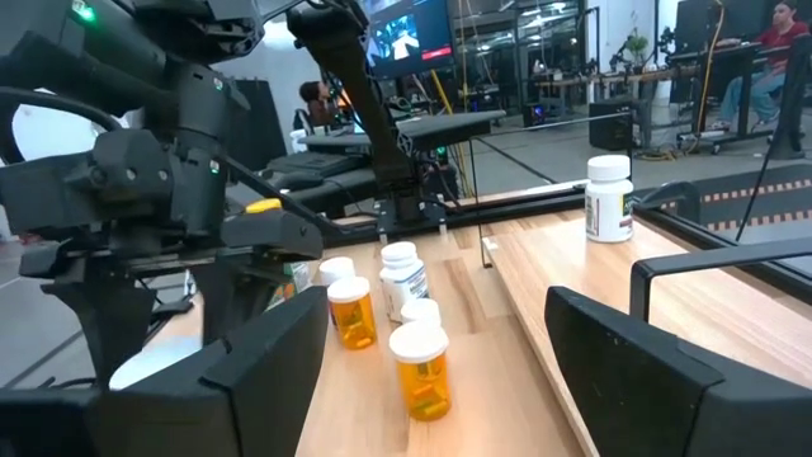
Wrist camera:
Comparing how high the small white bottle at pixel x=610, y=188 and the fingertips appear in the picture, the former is higher.
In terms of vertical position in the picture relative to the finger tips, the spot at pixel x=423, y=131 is further up.
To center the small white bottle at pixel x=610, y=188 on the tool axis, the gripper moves 21.8 centimeters to the right and 5.9 centimeters down.
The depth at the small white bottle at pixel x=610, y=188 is 45.3 centimeters.
